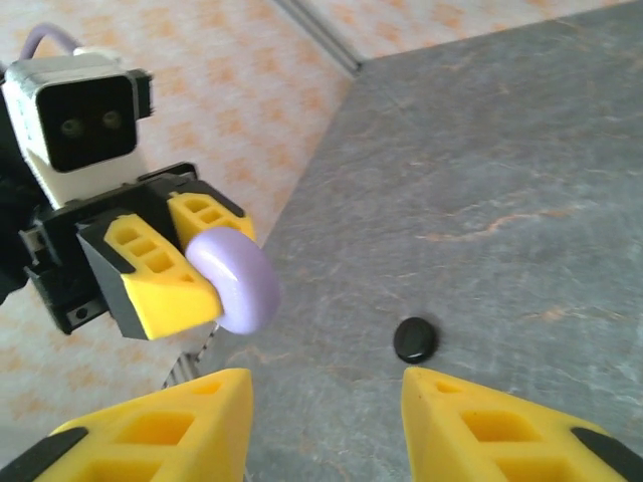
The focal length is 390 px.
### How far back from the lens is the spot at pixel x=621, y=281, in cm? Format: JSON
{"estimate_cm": 31.1}

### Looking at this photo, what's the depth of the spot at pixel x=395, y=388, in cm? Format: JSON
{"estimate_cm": 42.1}

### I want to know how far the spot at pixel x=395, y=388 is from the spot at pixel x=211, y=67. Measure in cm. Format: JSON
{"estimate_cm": 63.6}

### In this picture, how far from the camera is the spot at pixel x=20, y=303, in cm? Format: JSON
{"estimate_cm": 66.4}

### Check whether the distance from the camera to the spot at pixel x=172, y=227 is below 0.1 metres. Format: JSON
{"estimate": false}

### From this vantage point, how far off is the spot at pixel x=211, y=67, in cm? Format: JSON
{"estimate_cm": 72.7}

